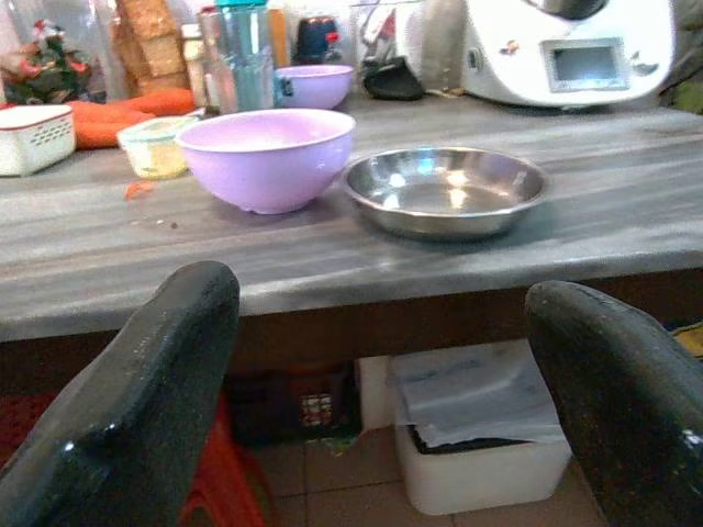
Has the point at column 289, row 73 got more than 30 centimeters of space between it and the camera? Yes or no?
yes

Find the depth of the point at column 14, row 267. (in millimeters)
Depth: 303 millimeters.

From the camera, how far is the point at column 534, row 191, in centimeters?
Around 33.5 centimeters.

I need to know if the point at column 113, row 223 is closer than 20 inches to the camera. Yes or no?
yes

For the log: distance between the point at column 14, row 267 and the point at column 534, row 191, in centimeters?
Estimated: 37.5 centimeters.

